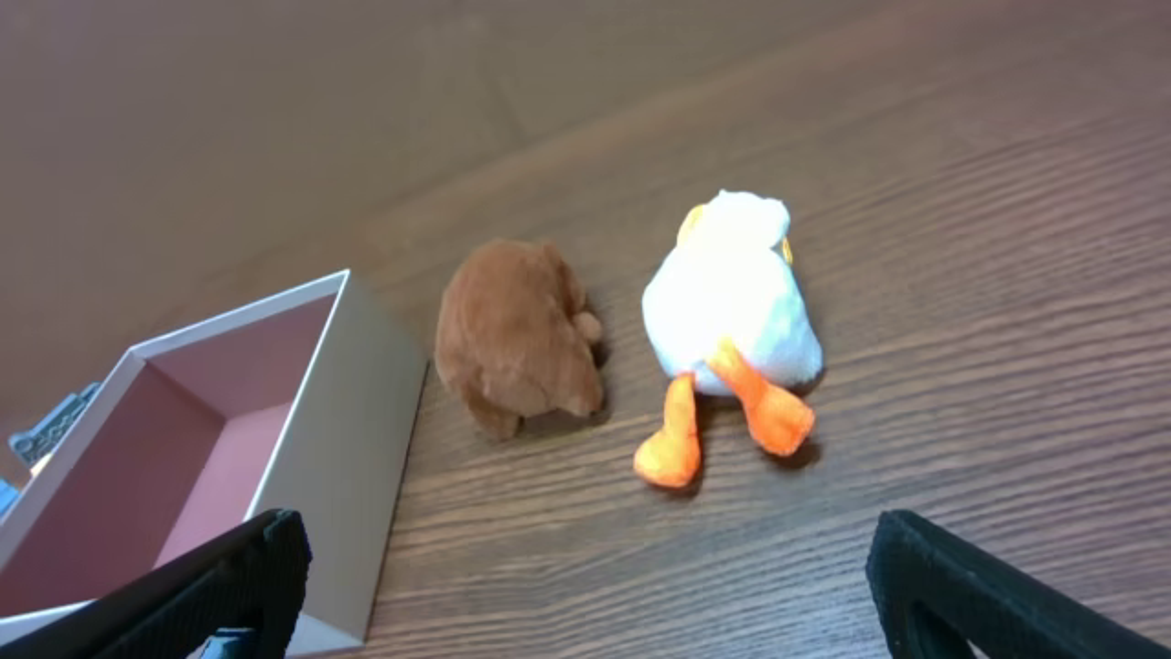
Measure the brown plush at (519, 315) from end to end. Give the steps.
True span ≈ 10.8 cm
Edge pixels: (519, 240), (519, 431)
Apparent span = 431 - 240 = 191 px
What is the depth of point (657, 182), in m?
0.471
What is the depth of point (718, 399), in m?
0.308
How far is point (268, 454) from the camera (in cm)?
41.8
